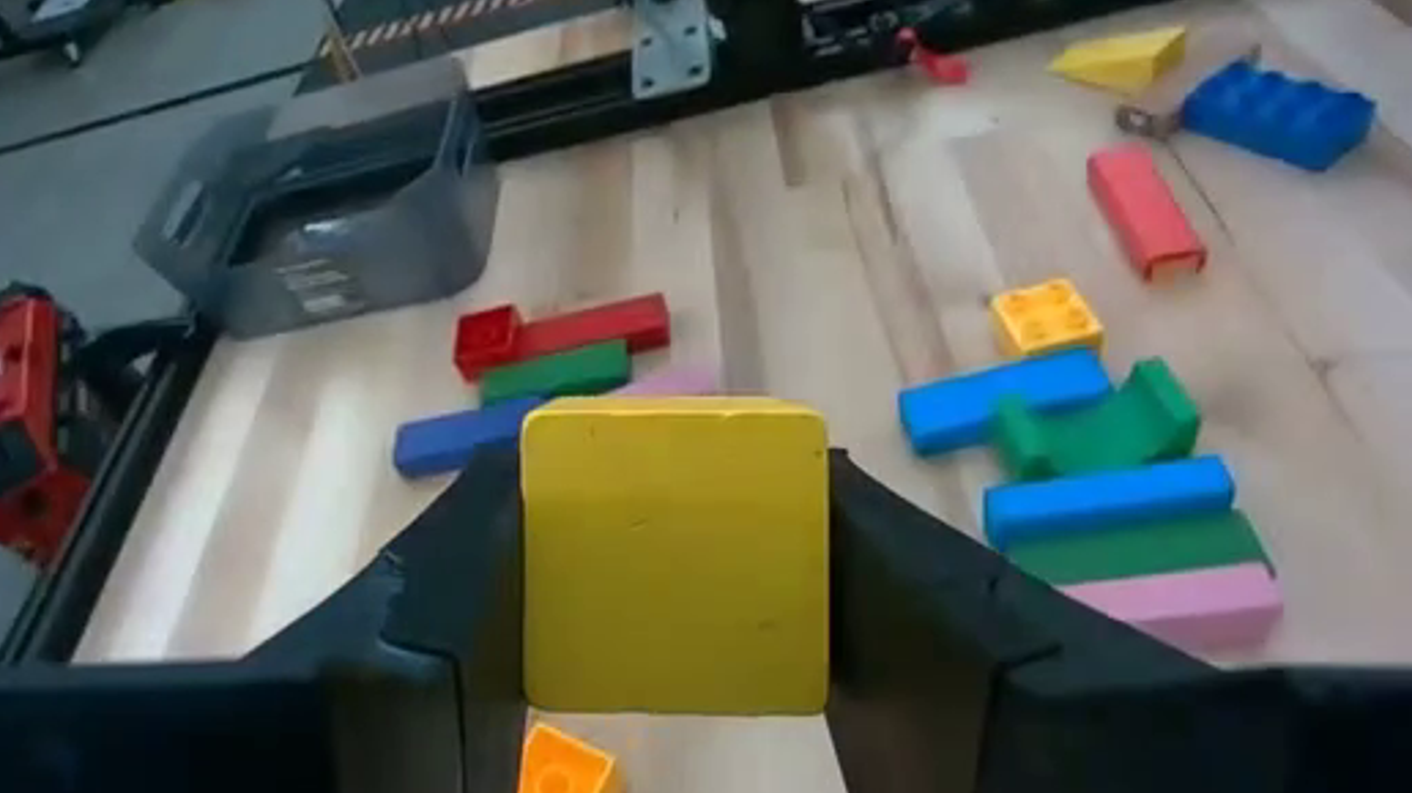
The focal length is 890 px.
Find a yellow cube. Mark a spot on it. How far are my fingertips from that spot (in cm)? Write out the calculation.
Where the fingertips would meet: at (672, 486), depth ≈ 11.0 cm
Yellow cube: at (671, 553), depth ≈ 8.5 cm
Ahead = object depth - fingertip depth = 8.5 - 11.0 = -2.5 cm
Right of the fingertips ≈ -0.2 cm
Down from the fingertips ≈ 0.2 cm
Total distance = sqrt(ahead^2 + right^2 + down^2) = sqrt((-2.5)^2 + (-0.2)^2 + 0.2^2) = 2.5 cm
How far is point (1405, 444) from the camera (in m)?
0.300
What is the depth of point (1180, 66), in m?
0.457
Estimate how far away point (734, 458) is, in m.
0.085
